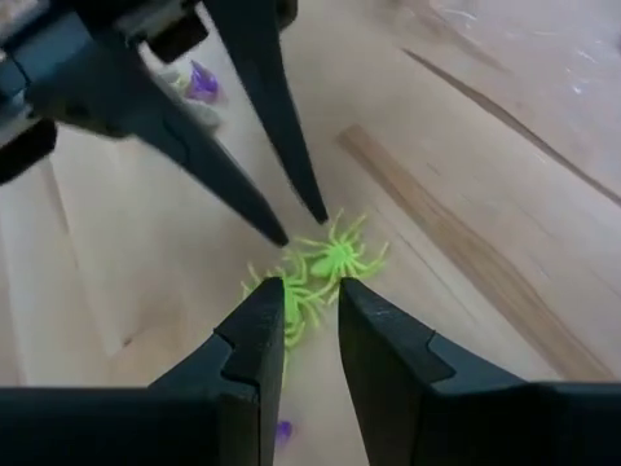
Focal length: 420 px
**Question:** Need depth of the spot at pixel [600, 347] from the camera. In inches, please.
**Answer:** 4.3 in

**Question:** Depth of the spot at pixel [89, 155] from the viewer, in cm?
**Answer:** 22.8 cm

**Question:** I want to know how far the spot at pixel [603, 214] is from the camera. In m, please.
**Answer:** 0.122 m

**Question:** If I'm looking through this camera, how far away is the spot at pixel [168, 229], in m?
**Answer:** 0.182 m

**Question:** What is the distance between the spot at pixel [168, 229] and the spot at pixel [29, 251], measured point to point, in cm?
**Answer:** 9.7 cm

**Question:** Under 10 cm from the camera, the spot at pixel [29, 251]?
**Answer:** no

